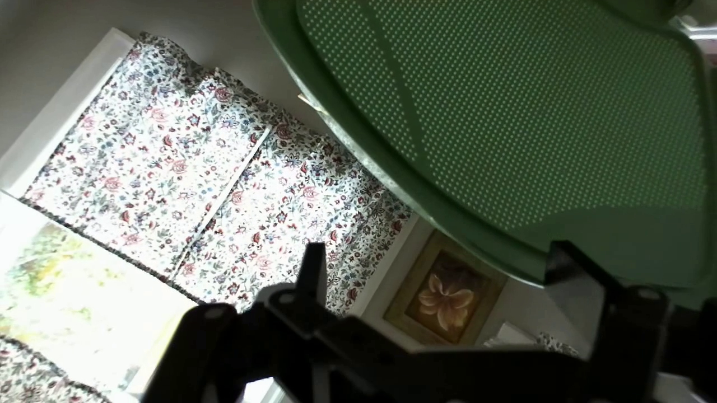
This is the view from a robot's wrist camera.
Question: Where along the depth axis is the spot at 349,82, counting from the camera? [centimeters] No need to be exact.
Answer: 18 centimeters

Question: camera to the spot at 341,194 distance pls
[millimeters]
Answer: 1440 millimeters

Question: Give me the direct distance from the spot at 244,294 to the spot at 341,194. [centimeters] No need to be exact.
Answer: 47 centimeters

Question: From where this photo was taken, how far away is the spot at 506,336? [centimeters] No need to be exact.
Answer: 139 centimeters

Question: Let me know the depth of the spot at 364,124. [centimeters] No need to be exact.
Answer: 18 centimeters

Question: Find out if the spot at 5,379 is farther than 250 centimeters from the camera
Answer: Nope

